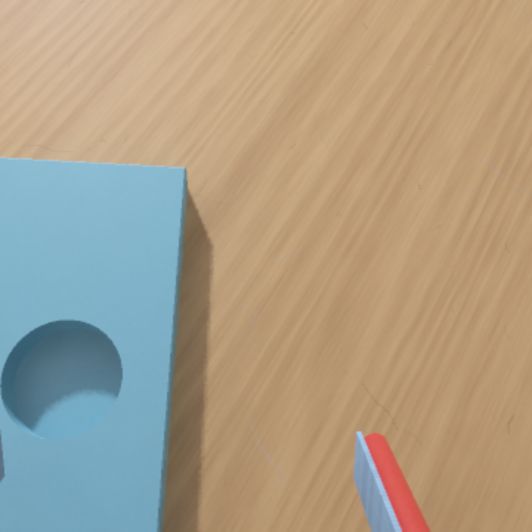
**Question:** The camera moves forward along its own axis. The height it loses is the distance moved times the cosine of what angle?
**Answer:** 22°

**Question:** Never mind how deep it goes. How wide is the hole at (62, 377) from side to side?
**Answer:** 3 centimeters

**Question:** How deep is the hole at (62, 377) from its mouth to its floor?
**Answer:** 1 centimeter

